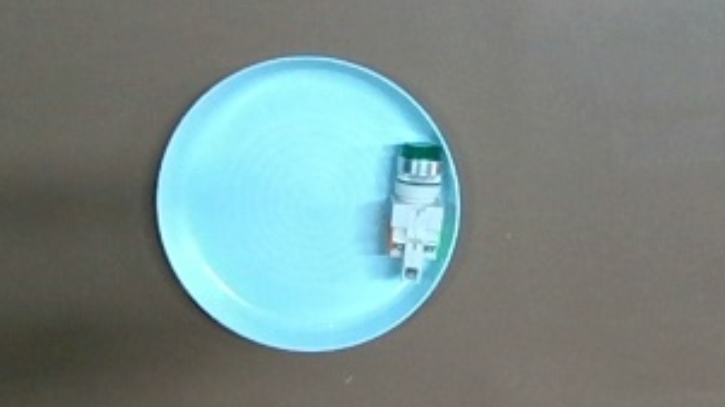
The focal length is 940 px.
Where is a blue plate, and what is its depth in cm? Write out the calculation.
Position in the image: (275, 179)
Edges: (155, 204), (458, 204)
Apparent span = 458 - 155 = 303 px
Actual span ≈ 18.6 cm
Distance = focal length * actual span / apparent span = 940 * 18.6 / 303 = 57.7 cm
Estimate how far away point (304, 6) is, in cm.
56.3
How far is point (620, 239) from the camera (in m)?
0.60
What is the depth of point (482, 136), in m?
0.58
